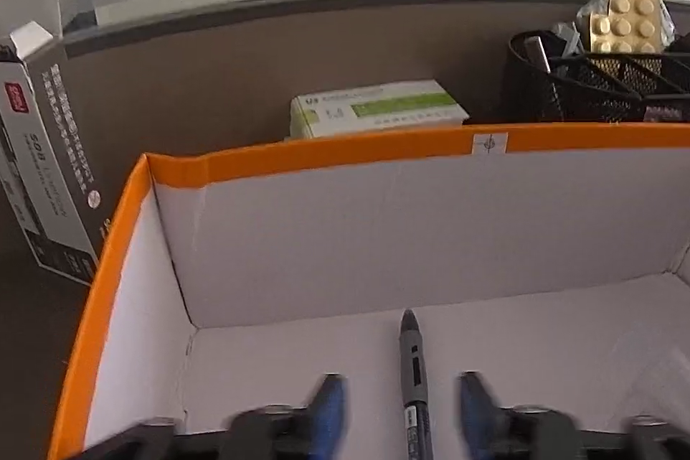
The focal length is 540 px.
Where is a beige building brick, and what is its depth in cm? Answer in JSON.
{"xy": [626, 24], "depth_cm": 33.1}
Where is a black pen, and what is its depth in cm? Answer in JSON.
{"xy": [414, 393], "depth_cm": 22.4}
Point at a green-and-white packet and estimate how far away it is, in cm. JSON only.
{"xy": [379, 113], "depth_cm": 29.7}
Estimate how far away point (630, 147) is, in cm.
22.9
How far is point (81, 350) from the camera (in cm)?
12.2
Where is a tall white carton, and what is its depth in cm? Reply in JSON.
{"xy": [31, 163], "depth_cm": 21.8}
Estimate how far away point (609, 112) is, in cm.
26.8
